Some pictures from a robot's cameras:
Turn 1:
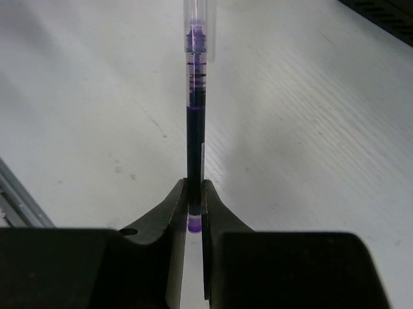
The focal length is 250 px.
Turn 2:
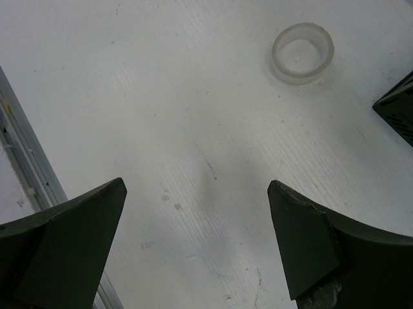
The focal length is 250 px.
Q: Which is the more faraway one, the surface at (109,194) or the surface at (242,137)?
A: the surface at (242,137)
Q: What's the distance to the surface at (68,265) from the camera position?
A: 9.0 cm
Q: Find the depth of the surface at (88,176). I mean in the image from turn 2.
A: 27.3 cm
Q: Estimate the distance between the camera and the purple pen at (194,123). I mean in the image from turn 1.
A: 12.5 cm
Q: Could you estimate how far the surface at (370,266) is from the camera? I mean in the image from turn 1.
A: 3.1 cm
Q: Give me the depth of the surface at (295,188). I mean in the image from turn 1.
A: 18.7 cm
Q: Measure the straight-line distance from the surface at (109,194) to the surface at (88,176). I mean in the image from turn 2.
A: 16.6 cm
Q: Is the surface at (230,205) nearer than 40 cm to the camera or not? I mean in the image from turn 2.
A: yes
